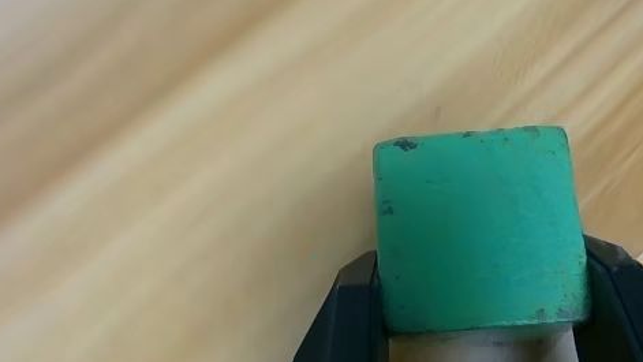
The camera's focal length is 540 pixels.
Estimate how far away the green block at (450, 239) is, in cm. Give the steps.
Physical size ≈ 4.1 cm
Opposite edges: (377, 246), (581, 229)
Size in the image = √((581 − 377)² + (246 − 229)²) = 205 px
Distance = focal length × physical size ÷ size in the image = 540 × 4.1 ÷ 205 = 10.8 cm
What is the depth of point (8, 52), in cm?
17.6
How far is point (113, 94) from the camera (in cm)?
17.1
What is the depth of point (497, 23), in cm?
18.0
